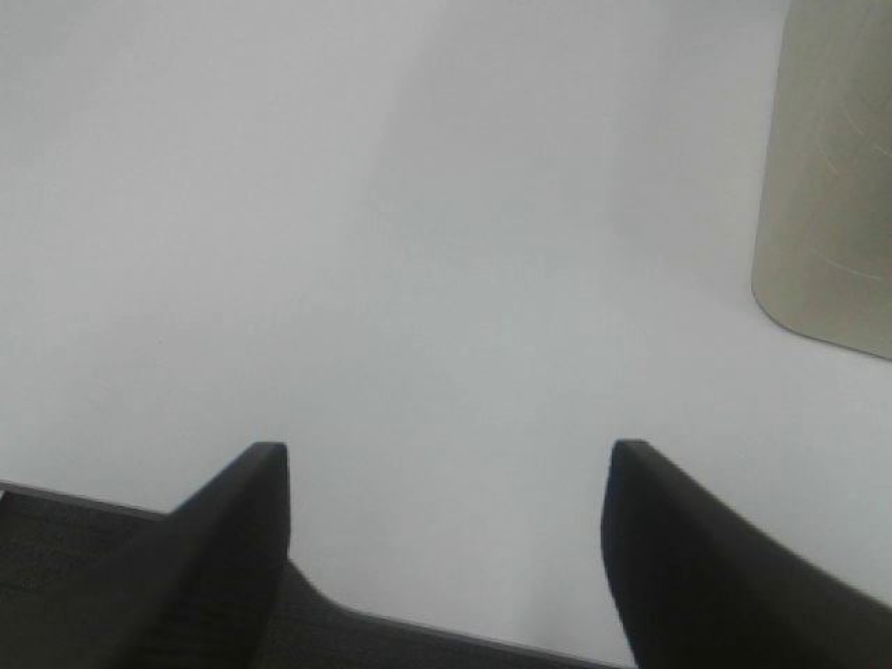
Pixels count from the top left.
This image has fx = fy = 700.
In the left-right direction, how far is the beige container located at (x=829, y=183) from the fingers? No need to be exact. Tell me briefly. -> 18 cm to the right, more or less.
How much more forward travel do the fingers need to be level with the beige container located at (x=829, y=183)? No need to be exact. Tell me briefly. -> Close to 21 cm.
Operator here: in the gripper camera, should I jog up or down to aim at the beige container located at (x=829, y=183)? Tell me briefly. -> Should be up.
